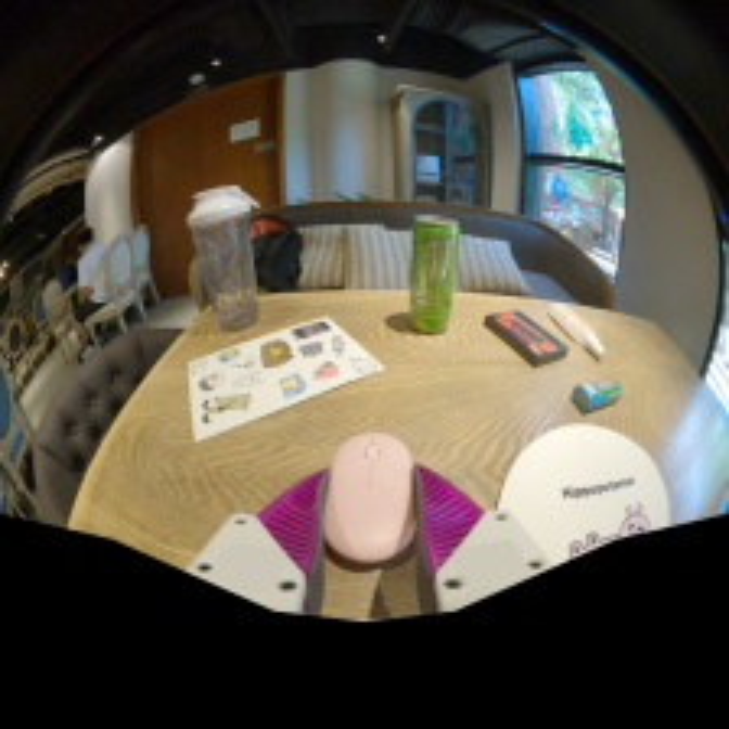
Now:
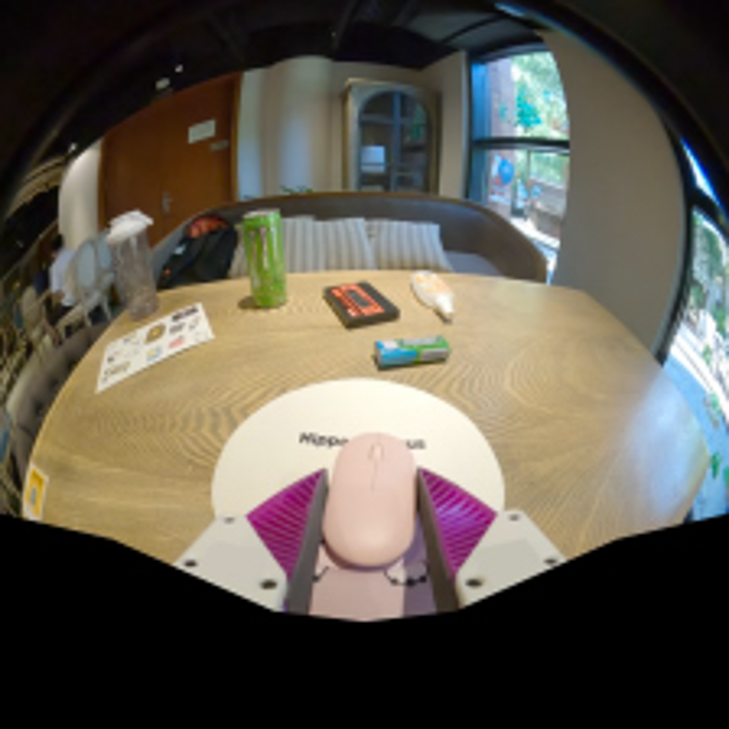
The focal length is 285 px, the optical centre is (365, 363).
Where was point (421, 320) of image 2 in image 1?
[579, 358]
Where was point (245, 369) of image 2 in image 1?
[459, 416]
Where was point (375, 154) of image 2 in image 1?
[430, 164]
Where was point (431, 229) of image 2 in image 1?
[503, 246]
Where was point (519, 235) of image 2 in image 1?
[585, 258]
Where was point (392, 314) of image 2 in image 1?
[562, 352]
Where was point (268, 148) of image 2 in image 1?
[317, 151]
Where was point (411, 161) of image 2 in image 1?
[460, 172]
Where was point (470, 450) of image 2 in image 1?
[652, 478]
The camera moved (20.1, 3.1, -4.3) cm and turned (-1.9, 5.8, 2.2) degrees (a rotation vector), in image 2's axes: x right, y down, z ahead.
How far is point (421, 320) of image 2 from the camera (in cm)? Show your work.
Match in image 1: (579, 358)
Lens distortion: too large to triangulate
Depth by eye ≈ 39.9 cm
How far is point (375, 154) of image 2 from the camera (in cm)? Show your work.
Match in image 1: (430, 164)
Lens distortion: too large to triangulate
Depth by eye ≈ 194.2 cm
